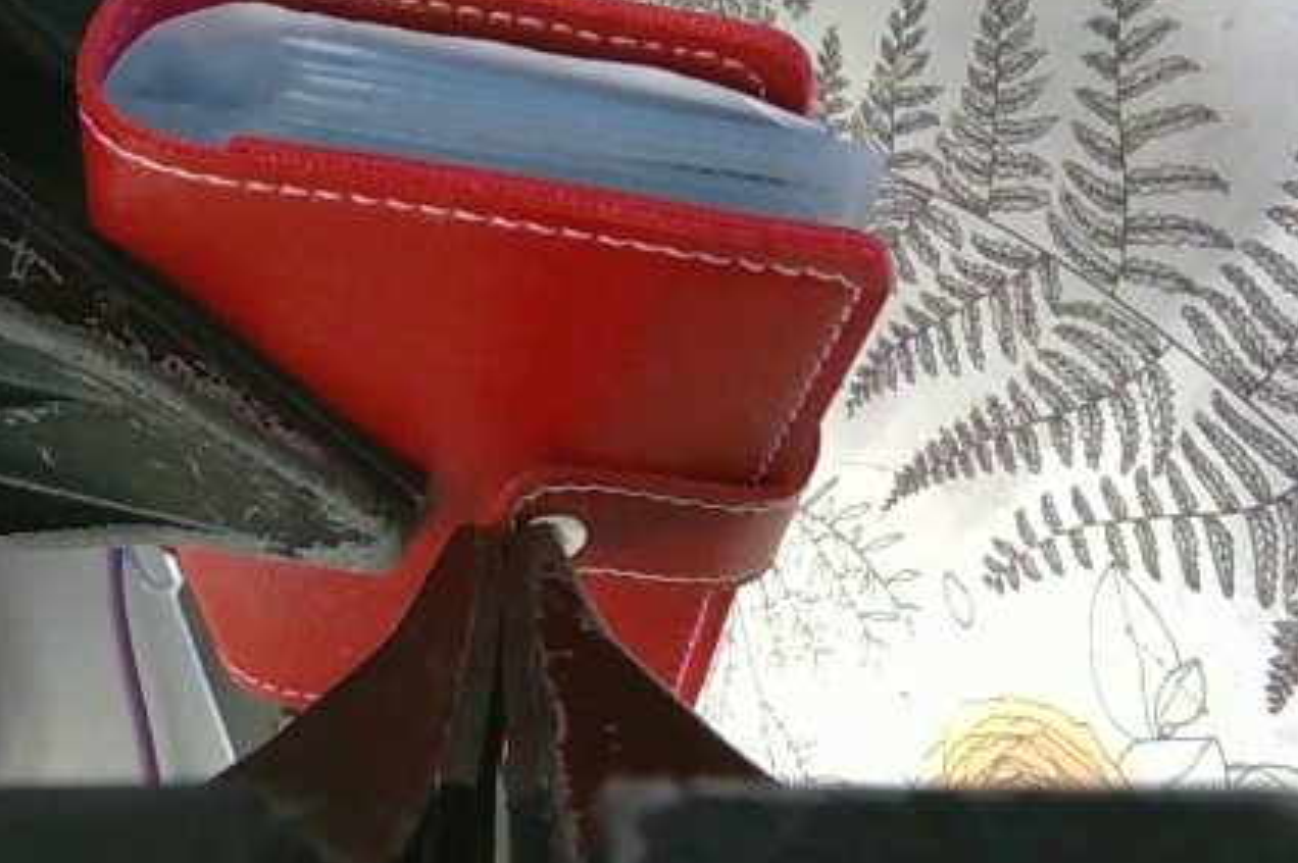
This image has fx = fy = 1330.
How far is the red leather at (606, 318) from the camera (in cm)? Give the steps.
Real size ≈ 6.1 cm
Opposite edges: (231, 324), (874, 314)
Size in the image = √((874 − 231)² + (324 − 314)²) = 643 px
Distance = focal length × real size / size in the image = 1330 × 6.1 / 643 = 12.6 cm
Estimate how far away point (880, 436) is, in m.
0.230
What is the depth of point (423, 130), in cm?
11.5
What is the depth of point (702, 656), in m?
0.166
